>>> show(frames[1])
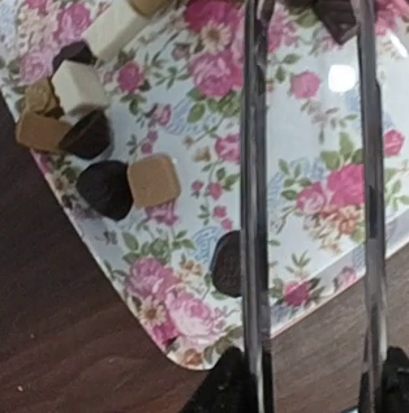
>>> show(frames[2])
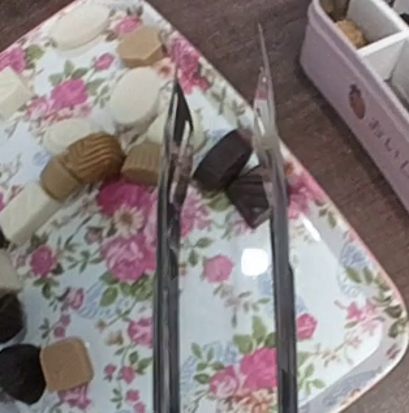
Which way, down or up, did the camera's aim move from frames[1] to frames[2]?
up
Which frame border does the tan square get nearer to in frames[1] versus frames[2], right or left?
right
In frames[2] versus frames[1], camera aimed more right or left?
right
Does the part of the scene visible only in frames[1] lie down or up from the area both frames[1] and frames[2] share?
down
